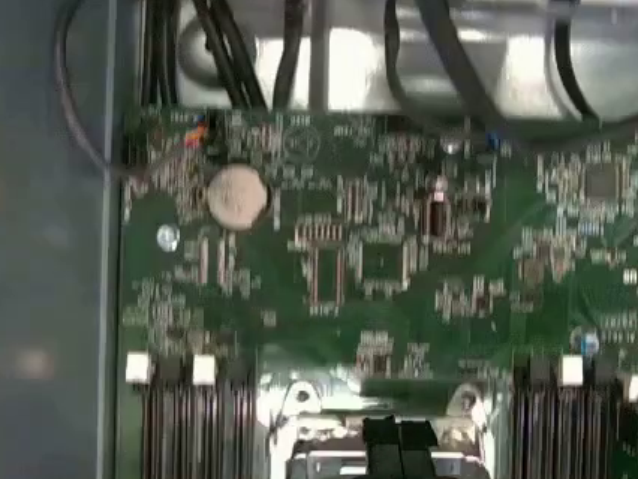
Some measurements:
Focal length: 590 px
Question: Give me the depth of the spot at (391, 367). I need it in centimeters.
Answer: It's 20.4 cm away.

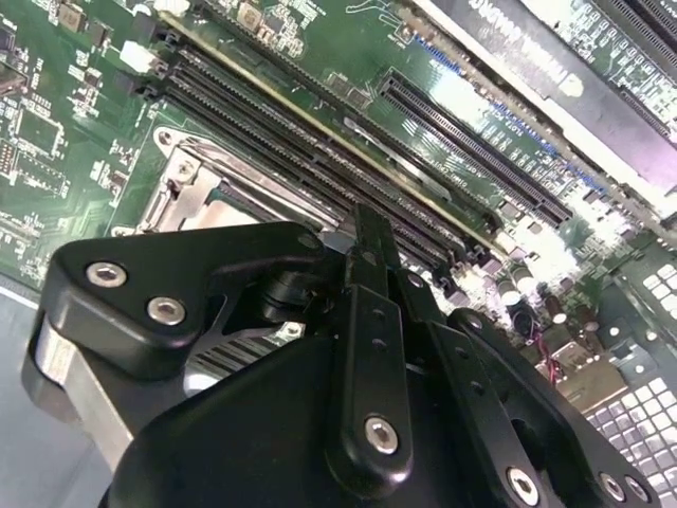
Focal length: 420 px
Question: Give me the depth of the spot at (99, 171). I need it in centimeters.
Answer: It's 18.0 cm away.

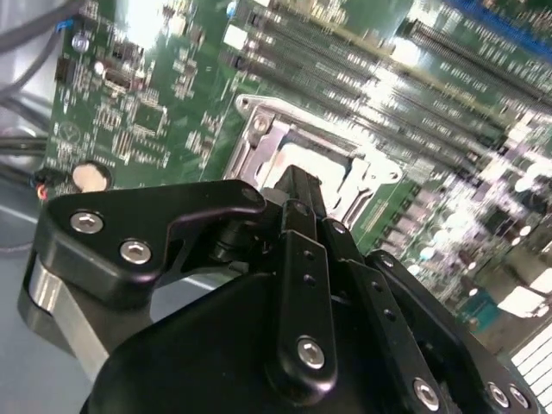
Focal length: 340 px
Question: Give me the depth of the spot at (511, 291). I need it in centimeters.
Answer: It's 20.1 cm away.

